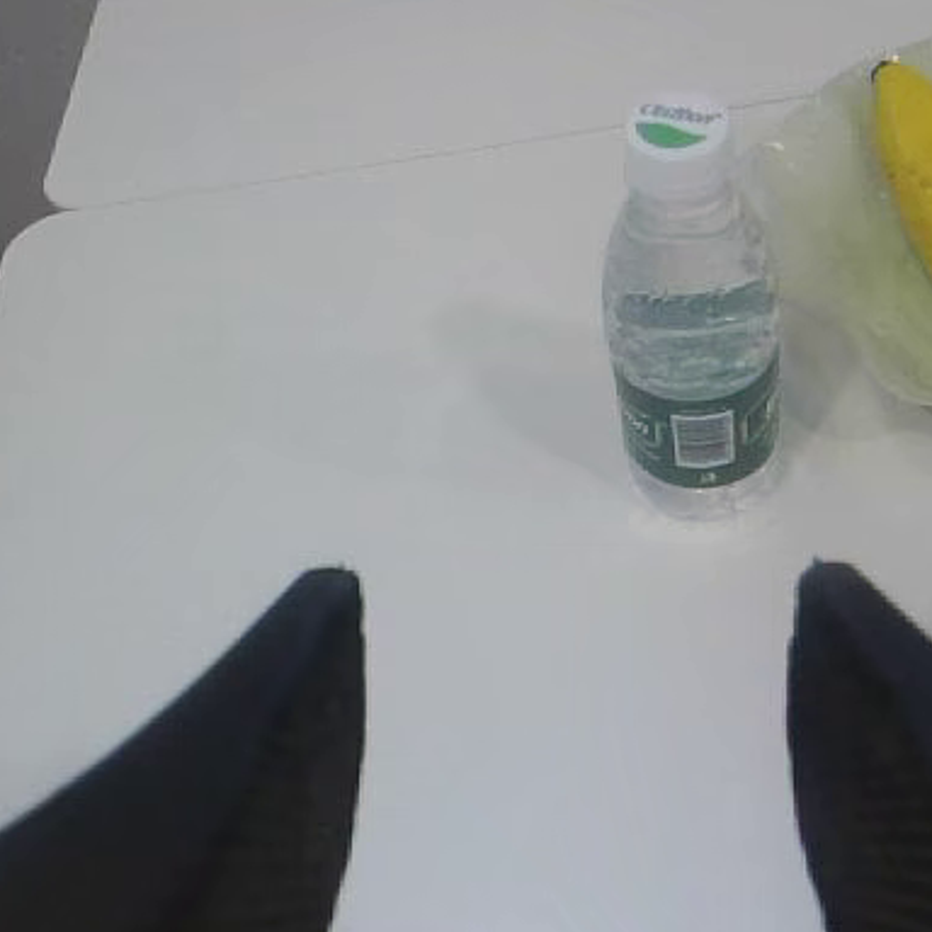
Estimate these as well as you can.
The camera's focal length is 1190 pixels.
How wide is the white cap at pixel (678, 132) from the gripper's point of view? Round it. Roughly 3 centimeters.
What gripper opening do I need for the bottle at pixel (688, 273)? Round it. Roughly 5 centimeters.
